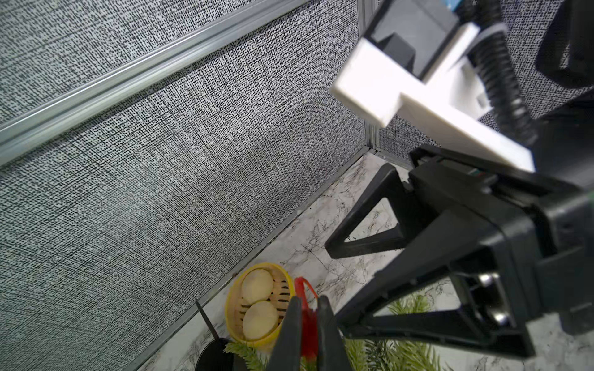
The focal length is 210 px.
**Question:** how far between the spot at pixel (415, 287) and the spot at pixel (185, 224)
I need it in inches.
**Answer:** Around 19.8 in.

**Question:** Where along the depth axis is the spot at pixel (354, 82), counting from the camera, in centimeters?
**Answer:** It's about 8.3 cm away.

